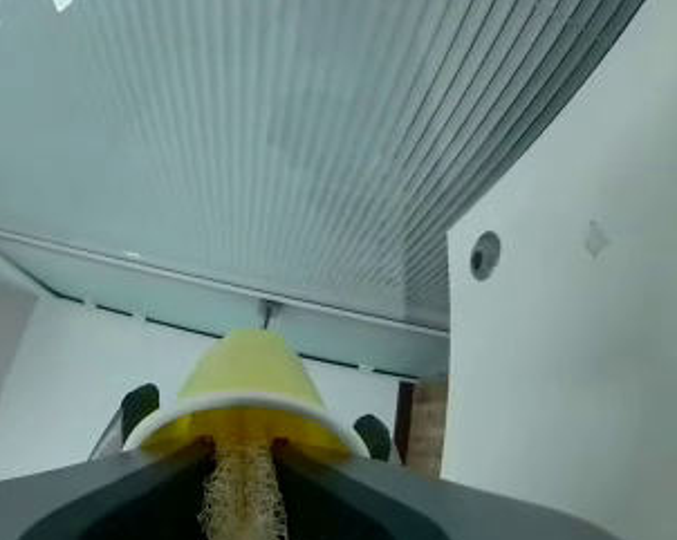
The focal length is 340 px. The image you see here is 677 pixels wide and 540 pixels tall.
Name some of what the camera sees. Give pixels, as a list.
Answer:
- cup [245, 386]

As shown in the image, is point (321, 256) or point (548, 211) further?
point (321, 256)

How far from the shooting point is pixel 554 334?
1.042 ft

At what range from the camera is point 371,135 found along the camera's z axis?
47.0 centimetres

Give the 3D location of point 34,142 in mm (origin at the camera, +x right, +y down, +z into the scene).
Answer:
(-574, -256, 460)

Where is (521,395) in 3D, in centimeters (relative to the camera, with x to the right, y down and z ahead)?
(19.4, 12.8, 34.0)

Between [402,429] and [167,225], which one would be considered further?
[402,429]

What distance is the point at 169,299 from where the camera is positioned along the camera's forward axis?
1.21m

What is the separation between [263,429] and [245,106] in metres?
0.44

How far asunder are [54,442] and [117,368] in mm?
566

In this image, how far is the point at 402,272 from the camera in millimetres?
814

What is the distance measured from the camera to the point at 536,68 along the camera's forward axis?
36.0 centimetres

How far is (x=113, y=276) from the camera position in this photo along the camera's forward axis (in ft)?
3.47

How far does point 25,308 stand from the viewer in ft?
5.28

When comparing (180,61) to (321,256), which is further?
(321,256)

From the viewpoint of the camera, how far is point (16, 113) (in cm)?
39.2

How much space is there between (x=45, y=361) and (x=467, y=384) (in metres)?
2.05

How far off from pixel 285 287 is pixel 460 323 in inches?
23.01
